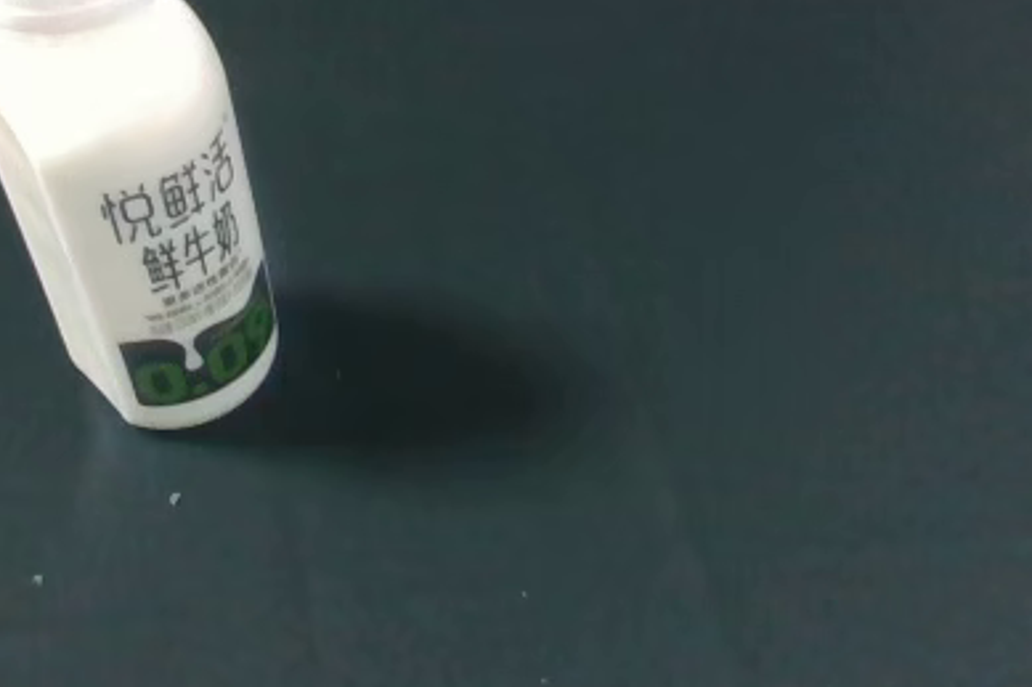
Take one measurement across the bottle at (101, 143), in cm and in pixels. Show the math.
Actual span ≈ 5.8 cm
Opposite edges: (4, 183), (228, 93)
Apparent span = √((228 − 4)² + (183 − 93)²) = 241 px
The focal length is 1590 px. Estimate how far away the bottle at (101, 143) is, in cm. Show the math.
Distance from the camera = focal length × actual span / apparent span = 1590 × 5.8 / 241 = 38.3 cm
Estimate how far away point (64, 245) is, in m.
0.39
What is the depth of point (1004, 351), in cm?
47.0
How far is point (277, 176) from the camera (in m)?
0.52
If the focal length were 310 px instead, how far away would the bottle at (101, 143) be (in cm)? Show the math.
Distance from the camera = focal length × actual span / apparent span = 310 × 5.8 / 241 = 7.5 cm
